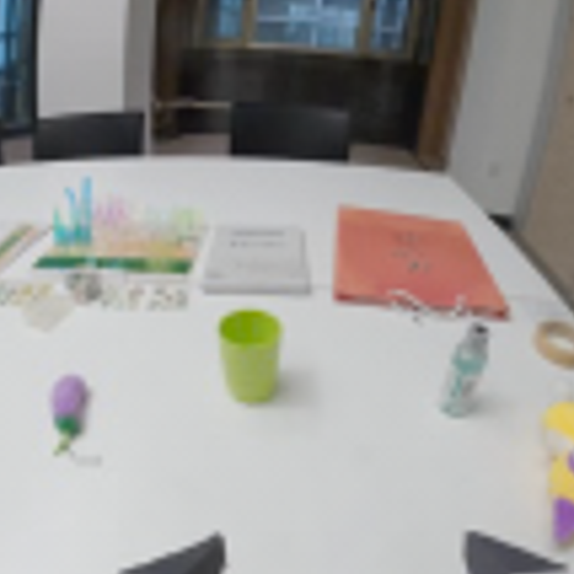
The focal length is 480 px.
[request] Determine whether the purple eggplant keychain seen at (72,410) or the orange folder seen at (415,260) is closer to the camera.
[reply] The purple eggplant keychain
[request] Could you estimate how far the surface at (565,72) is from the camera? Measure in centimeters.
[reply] 220.9 centimeters
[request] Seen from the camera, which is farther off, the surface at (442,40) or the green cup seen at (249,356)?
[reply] The surface at (442,40)
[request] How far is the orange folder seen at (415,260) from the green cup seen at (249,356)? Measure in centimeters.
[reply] 46.9 centimeters
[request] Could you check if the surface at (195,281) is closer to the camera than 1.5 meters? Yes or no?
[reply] Yes
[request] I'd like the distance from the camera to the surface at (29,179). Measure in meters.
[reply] 1.203 meters
